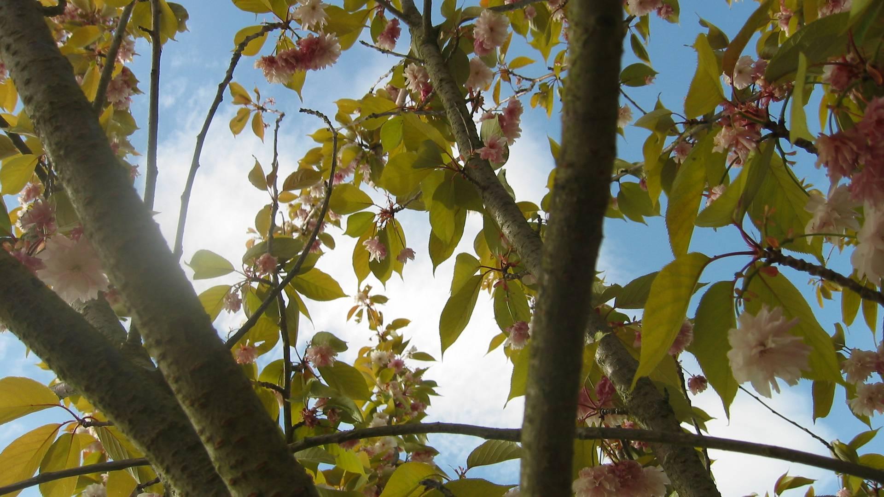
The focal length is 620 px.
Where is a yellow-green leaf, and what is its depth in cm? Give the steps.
Location: (667, 309)
Edges: (634, 384), (692, 252)
Apparent size = sqrt((692 - 634)**2 + (384 - 252)**2) = 144 px
Real size ~ 8.6 cm
Distance = focal length * real size / apparent size = 620 * 8.6 / 144 = 37.0 cm
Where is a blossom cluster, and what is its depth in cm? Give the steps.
Location: (620, 480)
Edges: (574, 482), (668, 479)
Apparent size = sqrt((668 - 574)**2 + (482 - 479)**2) = 94 px
Real size ~ 7.9 cm
Distance = focal length * real size / apparent size = 620 * 7.9 / 94 = 52.1 cm
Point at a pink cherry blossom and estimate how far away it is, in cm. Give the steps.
Location: (766, 350)
Edges: (747, 311), (779, 391)
Apparent size = sqrt((779 - 747)**2 + (391 - 311)**2) = 86 px
Real size ~ 5.0 cm
Distance = focal length * real size / apparent size = 620 * 5.0 / 86 = 36.0 cm
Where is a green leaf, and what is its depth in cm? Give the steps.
Location: (716, 339)
Edges: (712, 285), (729, 416)
Apparent size = sqrt((729 - 712)**2 + (416 - 285)**2) = 132 px
Real size ~ 8.4 cm
Distance = focal length * real size / apparent size = 620 * 8.4 / 132 = 39.5 cm
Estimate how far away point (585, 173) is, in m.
0.207
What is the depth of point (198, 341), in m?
0.338
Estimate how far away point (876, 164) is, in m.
0.332
